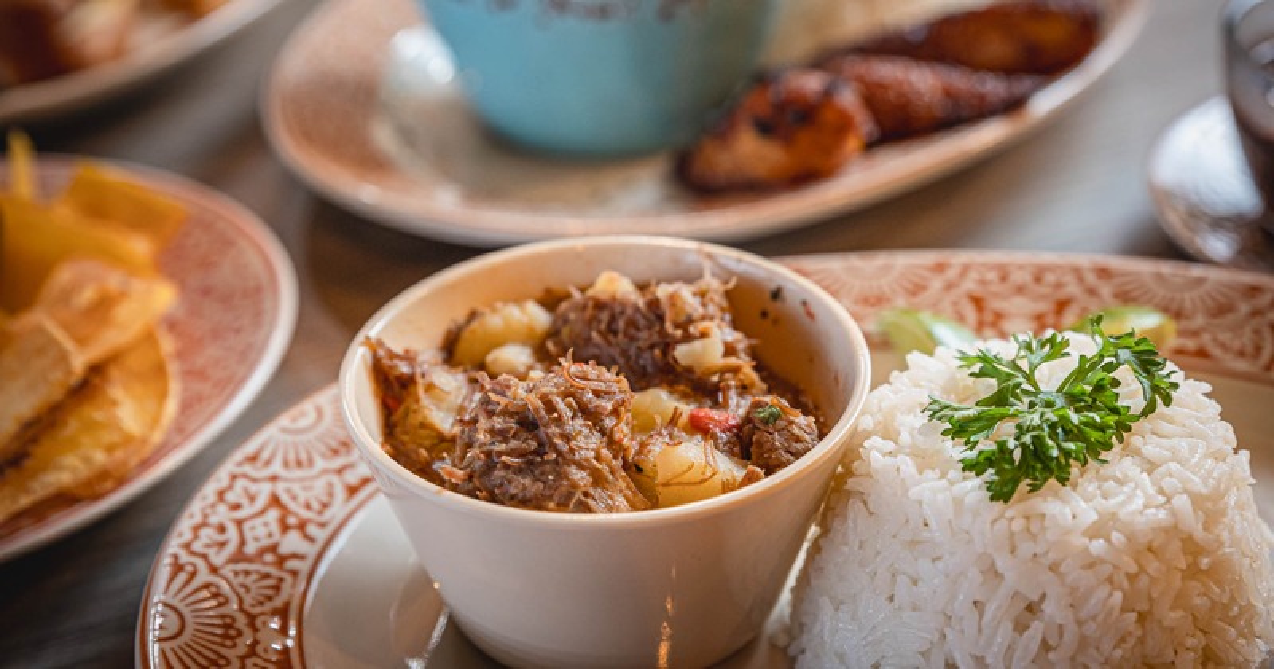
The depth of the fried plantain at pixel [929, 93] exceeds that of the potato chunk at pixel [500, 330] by 18.8 centimeters.
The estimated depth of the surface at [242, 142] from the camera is 67.8 centimeters.
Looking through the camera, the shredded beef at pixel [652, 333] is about 38.1 centimeters away.
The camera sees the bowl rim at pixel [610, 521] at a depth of 33.0 centimeters.
